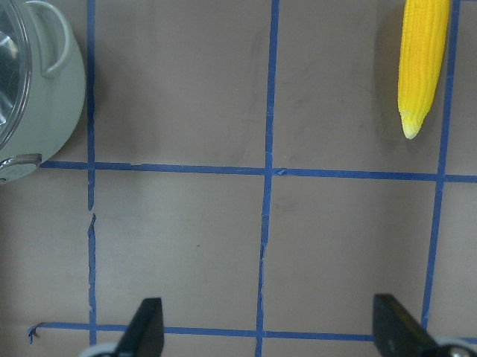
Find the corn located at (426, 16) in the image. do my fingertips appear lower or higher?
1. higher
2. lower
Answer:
2
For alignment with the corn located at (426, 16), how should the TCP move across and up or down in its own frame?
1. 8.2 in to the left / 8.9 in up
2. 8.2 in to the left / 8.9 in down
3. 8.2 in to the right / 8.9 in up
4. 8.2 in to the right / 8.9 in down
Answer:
3
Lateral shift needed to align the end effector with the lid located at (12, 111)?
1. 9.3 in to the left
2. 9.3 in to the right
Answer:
1
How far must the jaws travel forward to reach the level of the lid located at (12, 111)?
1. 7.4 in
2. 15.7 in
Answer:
1
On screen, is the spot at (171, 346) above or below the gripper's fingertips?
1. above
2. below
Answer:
2
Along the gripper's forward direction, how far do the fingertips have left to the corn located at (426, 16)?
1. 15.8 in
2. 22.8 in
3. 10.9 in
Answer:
3
